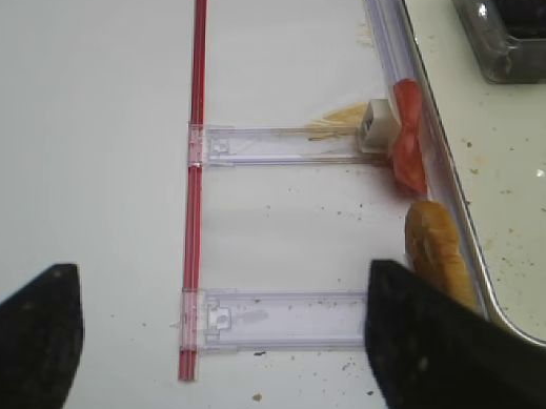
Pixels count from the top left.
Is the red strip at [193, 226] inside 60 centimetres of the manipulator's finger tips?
Yes.
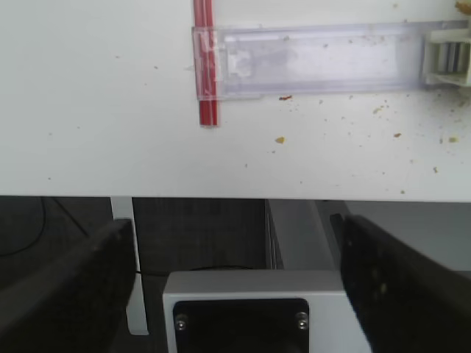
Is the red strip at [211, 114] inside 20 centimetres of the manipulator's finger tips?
Yes.
